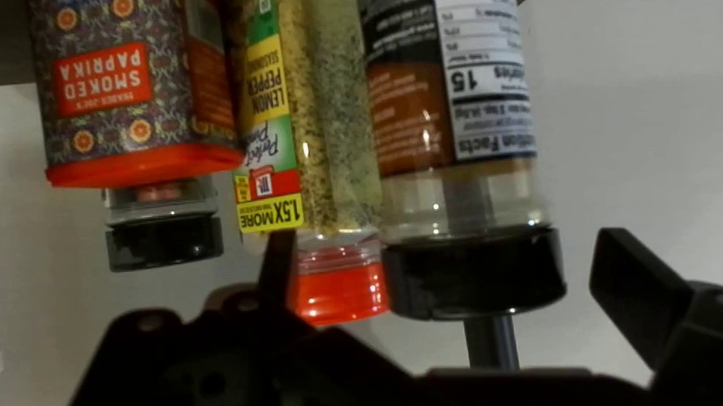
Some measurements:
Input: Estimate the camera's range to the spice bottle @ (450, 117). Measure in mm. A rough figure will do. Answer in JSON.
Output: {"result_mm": 150}
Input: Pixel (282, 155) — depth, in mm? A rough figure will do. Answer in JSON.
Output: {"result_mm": 215}
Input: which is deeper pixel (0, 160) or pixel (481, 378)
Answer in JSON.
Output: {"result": "pixel (0, 160)"}
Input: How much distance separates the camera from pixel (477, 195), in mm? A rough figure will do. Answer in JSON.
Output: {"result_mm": 150}
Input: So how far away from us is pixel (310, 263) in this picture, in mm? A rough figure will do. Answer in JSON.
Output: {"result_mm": 222}
